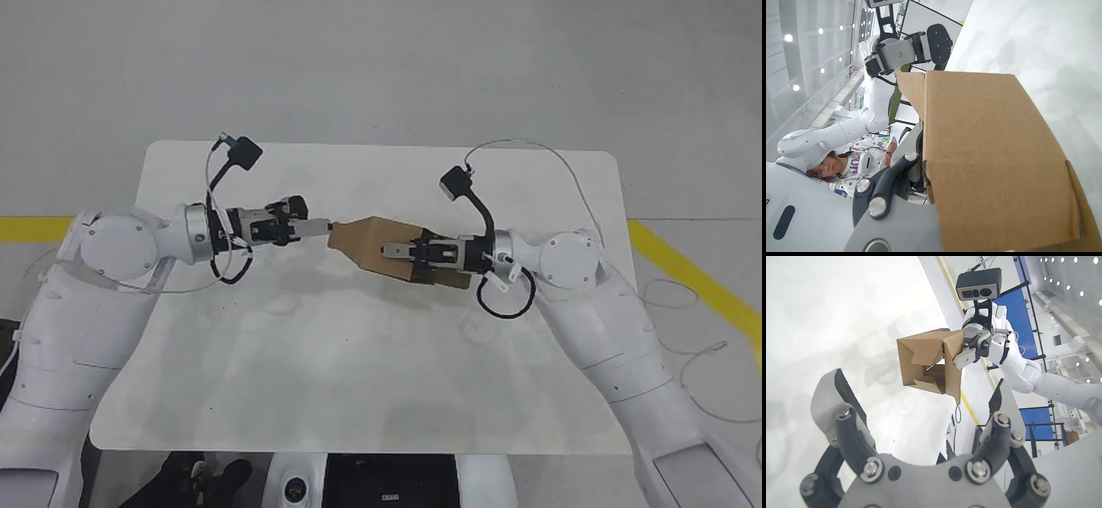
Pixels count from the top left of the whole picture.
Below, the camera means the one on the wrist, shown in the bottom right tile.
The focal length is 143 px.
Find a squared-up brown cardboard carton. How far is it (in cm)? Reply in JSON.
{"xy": [920, 356], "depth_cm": 20.3}
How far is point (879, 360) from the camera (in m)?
0.331
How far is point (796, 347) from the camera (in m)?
0.205
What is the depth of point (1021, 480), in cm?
6.7
